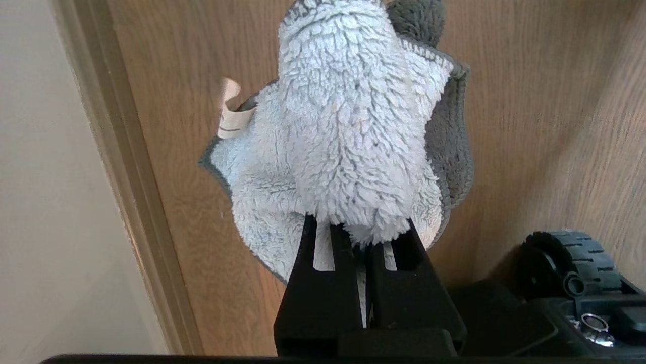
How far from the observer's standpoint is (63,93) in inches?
13.30

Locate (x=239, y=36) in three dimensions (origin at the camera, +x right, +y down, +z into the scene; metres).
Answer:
(-0.102, -0.187, 0.407)

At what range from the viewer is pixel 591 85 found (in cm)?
43.5

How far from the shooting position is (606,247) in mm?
541

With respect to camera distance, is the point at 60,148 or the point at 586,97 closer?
the point at 60,148

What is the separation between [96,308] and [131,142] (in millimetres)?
205

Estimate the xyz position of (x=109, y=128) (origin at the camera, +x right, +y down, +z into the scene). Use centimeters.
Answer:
(-25.2, -7.1, 38.9)

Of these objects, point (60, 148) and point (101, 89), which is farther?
point (101, 89)

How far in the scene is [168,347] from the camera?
1.733 ft

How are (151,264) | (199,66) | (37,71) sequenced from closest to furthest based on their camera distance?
(37,71) → (199,66) → (151,264)

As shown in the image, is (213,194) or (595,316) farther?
(213,194)

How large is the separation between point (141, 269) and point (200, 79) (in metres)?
0.275

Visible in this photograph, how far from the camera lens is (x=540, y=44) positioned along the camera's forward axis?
0.414m

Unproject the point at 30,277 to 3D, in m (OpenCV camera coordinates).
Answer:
(-0.265, 0.081, 0.299)

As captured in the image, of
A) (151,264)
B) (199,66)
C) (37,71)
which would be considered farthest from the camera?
(151,264)

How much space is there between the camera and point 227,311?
23.33 inches

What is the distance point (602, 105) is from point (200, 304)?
2.275 ft

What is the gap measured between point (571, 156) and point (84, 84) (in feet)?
2.093

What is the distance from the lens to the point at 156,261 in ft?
1.578

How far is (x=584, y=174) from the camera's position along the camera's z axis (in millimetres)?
488

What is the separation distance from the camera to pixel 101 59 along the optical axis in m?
0.377

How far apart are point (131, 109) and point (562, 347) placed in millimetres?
553

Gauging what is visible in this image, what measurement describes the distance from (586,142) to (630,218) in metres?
0.165
